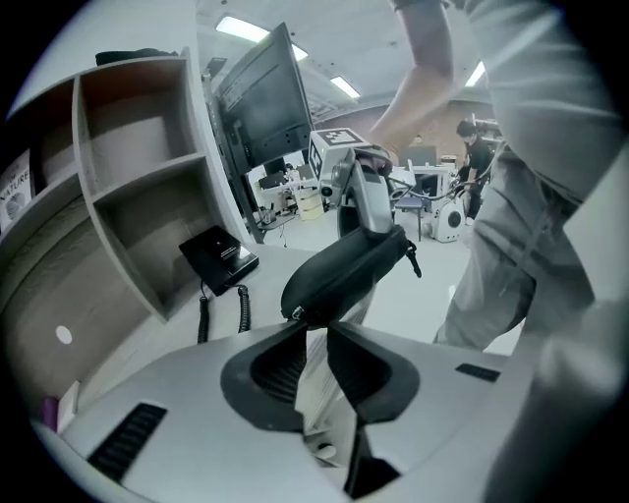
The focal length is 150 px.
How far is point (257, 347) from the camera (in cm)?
6.6
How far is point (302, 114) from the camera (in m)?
0.52
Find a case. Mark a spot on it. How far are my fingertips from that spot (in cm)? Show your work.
Where the fingertips would meet: at (327, 317), depth: about 11.0 cm
Case: at (349, 275), depth: about 11.1 cm
Forward = object depth - fingertip depth = 11.1 - 11.0 = 0.1 cm
Right of the fingertips: about 1.7 cm
Down from the fingertips: about -3.4 cm
Total distance = sqrt(forward^2 + right^2 + down^2) = sqrt(0.1^2 + 1.7^2 + (-3.4)^2) = 3.8 cm
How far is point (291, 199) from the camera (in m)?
3.58
